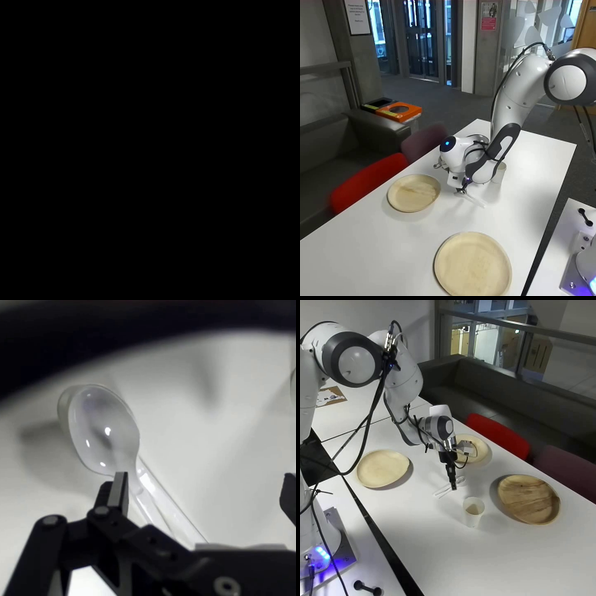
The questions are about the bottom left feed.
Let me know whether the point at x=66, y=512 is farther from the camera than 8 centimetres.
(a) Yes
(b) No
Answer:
(a) Yes
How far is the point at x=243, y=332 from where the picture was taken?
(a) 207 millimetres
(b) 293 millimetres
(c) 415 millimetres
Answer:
(a) 207 millimetres
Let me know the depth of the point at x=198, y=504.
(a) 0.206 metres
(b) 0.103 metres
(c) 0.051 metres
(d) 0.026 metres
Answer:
(a) 0.206 metres
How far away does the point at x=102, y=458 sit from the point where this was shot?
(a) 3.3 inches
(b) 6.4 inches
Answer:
(b) 6.4 inches
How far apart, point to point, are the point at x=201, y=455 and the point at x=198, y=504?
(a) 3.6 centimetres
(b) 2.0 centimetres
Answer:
(a) 3.6 centimetres
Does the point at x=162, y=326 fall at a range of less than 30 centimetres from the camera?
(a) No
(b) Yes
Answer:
(b) Yes
